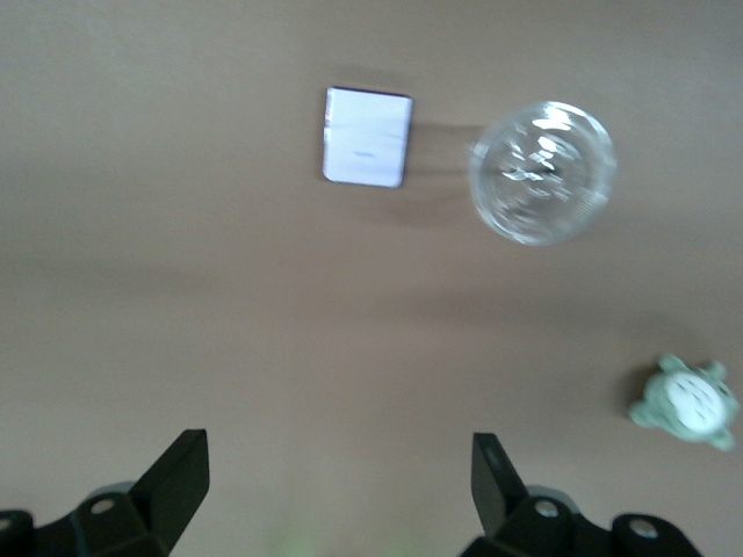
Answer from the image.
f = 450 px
1. Which horizontal direction in the image must a gripper holding the phone go to deliver it to the pale green plush, left or right?
right
2. Counting objects from the left edge of the photo, would the phone be counted before the pale green plush?
yes
3. If you spun the picture half a turn, which of the phone or the pale green plush would sit lower in the frame?
the phone
